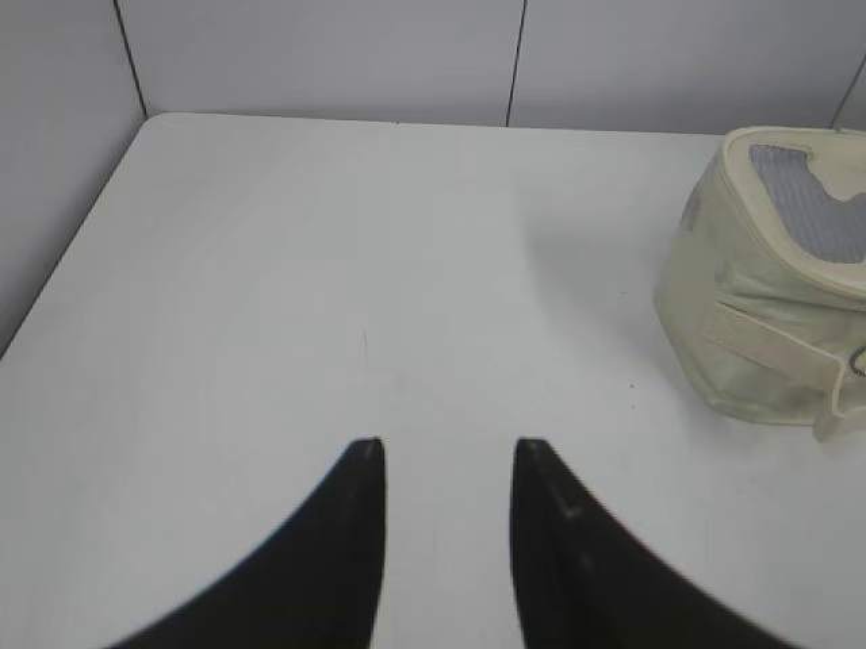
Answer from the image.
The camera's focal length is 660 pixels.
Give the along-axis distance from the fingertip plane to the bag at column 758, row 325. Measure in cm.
26.4 cm from the fingertips.
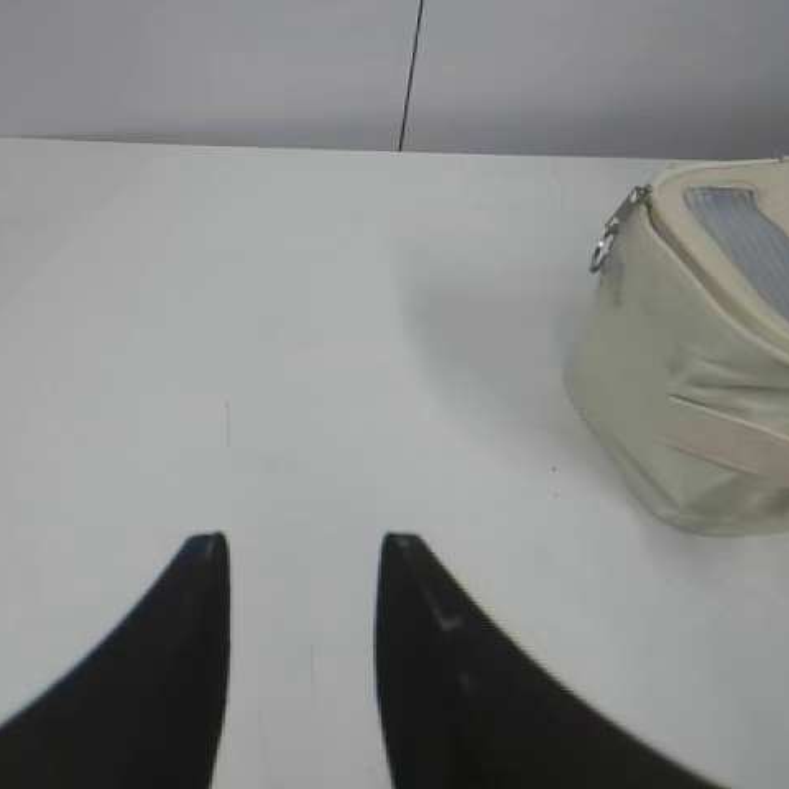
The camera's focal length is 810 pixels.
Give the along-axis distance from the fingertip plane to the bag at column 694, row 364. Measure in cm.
25.8 cm from the fingertips.
